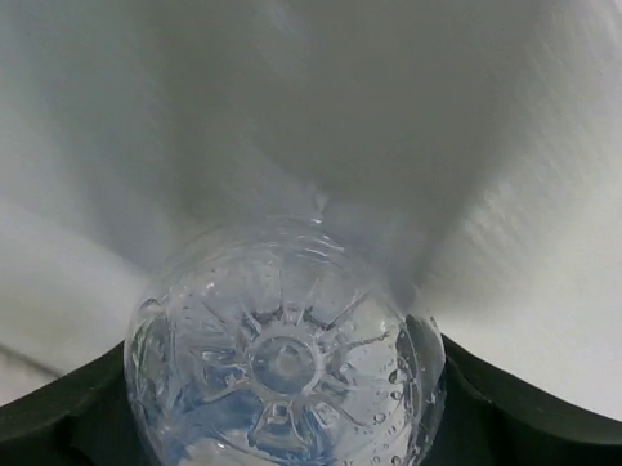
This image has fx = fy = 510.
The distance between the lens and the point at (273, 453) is eleven centimetres.
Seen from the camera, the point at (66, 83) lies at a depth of eleven centimetres.
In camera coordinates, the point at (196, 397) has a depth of twelve centimetres.
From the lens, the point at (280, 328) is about twelve centimetres away.
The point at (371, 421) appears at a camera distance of twelve centimetres.
